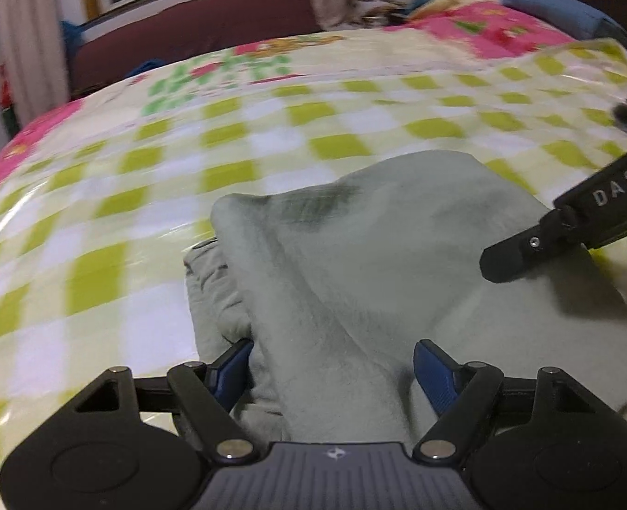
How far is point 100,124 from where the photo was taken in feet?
1.800

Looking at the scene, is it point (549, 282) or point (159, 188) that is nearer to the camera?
point (549, 282)

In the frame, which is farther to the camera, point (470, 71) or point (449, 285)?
point (470, 71)

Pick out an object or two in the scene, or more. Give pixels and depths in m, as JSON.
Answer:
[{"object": "pale grey-green cotton pants", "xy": [379, 268], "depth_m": 0.169}, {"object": "glossy green-and-white checked bed cover", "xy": [147, 165], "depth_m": 0.358}]

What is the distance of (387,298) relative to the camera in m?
0.158

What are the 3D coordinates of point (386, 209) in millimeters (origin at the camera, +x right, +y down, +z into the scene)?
(41, -26, 193)

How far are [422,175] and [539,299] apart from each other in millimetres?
107

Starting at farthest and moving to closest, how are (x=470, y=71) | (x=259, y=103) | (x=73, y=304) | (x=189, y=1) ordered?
(x=189, y=1), (x=470, y=71), (x=259, y=103), (x=73, y=304)

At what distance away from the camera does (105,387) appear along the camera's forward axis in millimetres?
79

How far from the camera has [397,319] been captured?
151 mm

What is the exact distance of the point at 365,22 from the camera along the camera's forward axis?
5.701 ft

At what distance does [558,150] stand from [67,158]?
647 millimetres

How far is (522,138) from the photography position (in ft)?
0.984

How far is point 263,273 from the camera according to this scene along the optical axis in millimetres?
147

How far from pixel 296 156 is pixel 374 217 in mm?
158

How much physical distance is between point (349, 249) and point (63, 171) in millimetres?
427

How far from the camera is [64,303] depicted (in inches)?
7.85

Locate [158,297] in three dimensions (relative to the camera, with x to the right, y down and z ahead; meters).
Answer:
(-0.094, 0.025, 0.194)
